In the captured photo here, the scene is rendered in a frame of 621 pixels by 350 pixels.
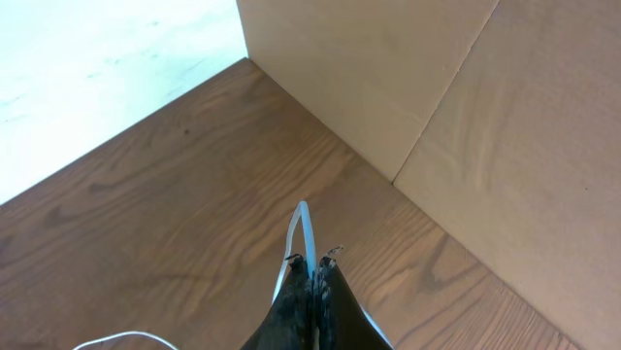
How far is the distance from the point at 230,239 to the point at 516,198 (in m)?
0.40

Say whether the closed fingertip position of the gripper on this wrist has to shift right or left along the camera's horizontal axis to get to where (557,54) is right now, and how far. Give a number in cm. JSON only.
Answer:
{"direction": "right", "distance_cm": 19.3}

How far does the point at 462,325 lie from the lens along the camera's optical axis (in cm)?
45.5

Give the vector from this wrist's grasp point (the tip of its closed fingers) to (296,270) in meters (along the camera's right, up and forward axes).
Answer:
(-0.003, 0.007, -0.005)

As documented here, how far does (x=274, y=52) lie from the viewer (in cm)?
58.0

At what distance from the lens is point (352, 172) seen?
563 mm

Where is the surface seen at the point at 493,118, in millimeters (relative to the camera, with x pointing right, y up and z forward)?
(189, 56, 319)

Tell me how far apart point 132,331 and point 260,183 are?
0.28 m

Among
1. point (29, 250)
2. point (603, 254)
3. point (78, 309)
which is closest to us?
point (603, 254)

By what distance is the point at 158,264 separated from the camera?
482 mm

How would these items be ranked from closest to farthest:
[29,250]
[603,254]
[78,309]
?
1. [603,254]
2. [78,309]
3. [29,250]

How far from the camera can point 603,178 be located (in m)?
0.27

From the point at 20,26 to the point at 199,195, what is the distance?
0.32 meters

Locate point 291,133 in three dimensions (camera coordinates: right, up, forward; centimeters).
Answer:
(-3.0, 7.5, 59.8)

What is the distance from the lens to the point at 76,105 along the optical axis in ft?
1.63

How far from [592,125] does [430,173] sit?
0.700ft

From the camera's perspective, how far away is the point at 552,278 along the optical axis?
40.0 cm

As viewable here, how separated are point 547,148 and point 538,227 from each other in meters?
0.12

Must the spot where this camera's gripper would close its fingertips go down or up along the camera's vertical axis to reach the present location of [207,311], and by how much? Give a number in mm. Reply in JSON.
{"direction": "down", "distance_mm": 165}

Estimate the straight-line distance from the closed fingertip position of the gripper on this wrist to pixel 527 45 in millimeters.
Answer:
275

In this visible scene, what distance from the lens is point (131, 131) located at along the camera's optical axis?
0.59 meters

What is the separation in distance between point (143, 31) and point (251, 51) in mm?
217

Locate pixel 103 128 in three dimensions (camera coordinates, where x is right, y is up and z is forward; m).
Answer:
(-0.367, 0.080, 0.561)

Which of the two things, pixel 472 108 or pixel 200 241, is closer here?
pixel 472 108

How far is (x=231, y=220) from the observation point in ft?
1.70

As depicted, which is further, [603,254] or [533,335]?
[533,335]

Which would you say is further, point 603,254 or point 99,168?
point 99,168
